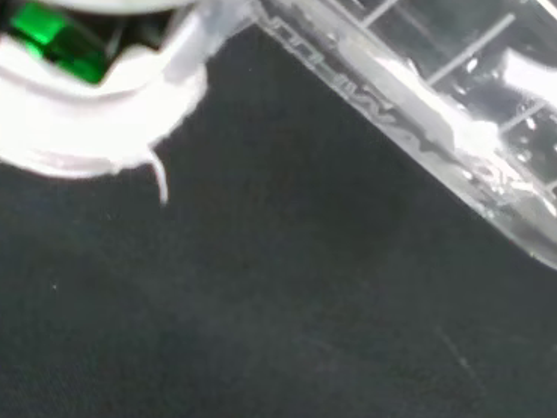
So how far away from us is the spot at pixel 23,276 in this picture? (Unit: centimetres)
22.2 cm
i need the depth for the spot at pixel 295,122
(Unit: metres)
0.261 m
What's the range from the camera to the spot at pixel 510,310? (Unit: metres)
0.266 m
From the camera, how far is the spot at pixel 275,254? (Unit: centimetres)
24.6 cm
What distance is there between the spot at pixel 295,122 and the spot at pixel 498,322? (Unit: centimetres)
8.2 cm
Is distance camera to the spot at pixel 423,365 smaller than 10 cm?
No
